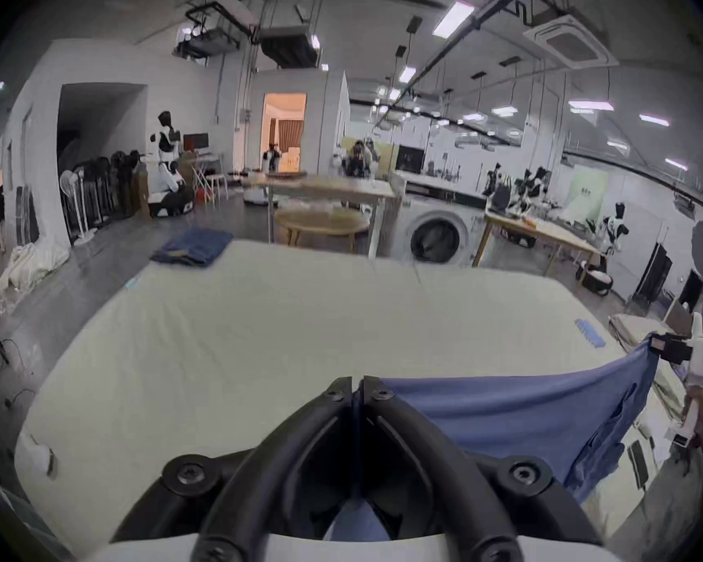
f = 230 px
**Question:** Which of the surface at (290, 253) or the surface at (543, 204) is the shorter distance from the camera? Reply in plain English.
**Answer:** the surface at (290, 253)

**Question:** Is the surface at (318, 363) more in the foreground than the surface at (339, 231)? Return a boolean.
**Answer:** true

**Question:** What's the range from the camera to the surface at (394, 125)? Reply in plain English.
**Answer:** About 644 cm from the camera.

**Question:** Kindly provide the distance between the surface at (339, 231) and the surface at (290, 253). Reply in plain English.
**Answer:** Looks like 74 cm.

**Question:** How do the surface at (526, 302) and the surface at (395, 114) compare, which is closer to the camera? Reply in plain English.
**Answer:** The surface at (526, 302) is nearer the lens.

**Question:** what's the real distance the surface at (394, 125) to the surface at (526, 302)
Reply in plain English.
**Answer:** Around 771 cm, point to point.

